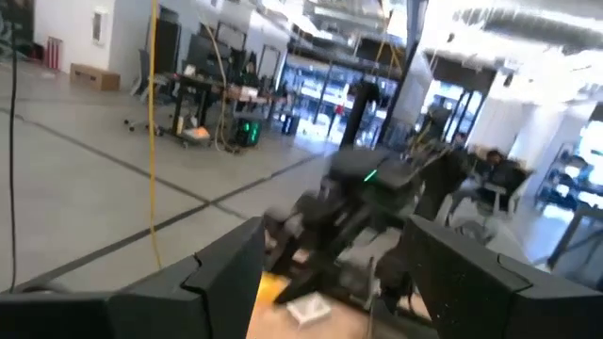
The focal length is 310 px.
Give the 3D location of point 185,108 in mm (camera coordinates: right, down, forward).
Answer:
(-1778, -956, 4552)

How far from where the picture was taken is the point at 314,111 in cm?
575.5

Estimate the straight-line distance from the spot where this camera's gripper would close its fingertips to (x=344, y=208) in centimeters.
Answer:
28.8

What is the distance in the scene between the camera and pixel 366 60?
211.51 inches

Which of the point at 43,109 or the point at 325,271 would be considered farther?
the point at 43,109

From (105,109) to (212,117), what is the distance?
1757mm

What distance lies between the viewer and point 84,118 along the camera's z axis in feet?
13.834

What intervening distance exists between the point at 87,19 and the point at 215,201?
492.0cm

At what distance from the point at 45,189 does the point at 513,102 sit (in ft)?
18.929

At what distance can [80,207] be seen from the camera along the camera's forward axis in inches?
89.13

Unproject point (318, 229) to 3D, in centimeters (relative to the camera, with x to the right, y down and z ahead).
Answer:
(1.9, 7.4, 39.6)

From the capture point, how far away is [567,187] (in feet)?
14.698

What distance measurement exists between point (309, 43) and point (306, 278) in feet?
18.700

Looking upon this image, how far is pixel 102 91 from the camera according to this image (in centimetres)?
569.7

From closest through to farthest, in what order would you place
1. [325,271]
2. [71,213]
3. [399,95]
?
[325,271] → [399,95] → [71,213]

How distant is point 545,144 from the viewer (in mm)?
4533

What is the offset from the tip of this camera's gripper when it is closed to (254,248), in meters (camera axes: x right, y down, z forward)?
(-0.025, 0.003, -0.019)

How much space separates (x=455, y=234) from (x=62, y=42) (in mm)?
7518

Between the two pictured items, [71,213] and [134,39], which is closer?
[71,213]

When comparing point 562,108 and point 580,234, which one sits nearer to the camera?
point 580,234

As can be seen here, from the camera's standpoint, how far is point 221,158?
14.221 feet

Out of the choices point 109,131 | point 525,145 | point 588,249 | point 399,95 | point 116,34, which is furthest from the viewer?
point 116,34

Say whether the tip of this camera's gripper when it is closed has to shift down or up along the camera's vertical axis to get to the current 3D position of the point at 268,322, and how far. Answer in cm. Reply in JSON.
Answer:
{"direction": "down", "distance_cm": 28.3}

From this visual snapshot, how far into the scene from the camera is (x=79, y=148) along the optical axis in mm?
3255

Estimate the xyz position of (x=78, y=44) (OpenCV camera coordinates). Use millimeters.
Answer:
(-4155, -2360, 5565)

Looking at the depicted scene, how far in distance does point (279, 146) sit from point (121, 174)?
306.5cm

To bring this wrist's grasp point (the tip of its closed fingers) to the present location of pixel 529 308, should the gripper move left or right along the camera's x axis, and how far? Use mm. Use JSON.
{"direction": "right", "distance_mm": 30}
